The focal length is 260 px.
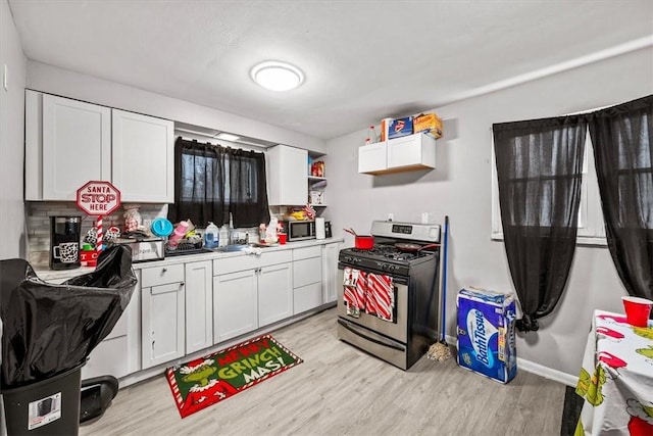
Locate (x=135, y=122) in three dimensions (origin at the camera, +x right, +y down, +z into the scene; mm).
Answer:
(-1650, -827, 2268)

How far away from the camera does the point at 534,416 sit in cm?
175

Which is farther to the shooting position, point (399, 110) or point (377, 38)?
point (399, 110)

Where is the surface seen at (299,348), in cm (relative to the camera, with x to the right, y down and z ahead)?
(-27, 131, 264)

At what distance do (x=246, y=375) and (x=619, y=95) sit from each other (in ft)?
11.6

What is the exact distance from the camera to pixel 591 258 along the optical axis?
1.97 m

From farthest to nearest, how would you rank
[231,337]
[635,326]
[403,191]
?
[403,191] > [231,337] > [635,326]

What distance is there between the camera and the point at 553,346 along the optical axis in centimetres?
213

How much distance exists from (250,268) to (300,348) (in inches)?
37.9

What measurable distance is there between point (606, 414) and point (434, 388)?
3.80ft

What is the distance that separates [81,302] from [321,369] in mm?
1870

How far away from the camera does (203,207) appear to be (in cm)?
291

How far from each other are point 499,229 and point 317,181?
2.50m

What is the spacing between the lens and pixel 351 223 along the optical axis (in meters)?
3.71

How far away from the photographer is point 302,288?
329 centimetres

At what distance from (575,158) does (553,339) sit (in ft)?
4.71

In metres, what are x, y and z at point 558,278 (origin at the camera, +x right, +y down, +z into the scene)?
(1.82, 0.47, 2.06)

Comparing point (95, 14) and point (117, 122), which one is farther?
point (117, 122)

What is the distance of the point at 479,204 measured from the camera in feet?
8.28

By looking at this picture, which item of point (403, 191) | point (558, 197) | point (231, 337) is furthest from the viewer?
point (403, 191)

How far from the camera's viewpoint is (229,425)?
170 cm

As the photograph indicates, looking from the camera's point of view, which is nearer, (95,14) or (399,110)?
(95,14)

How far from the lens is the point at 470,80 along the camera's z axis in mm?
2203
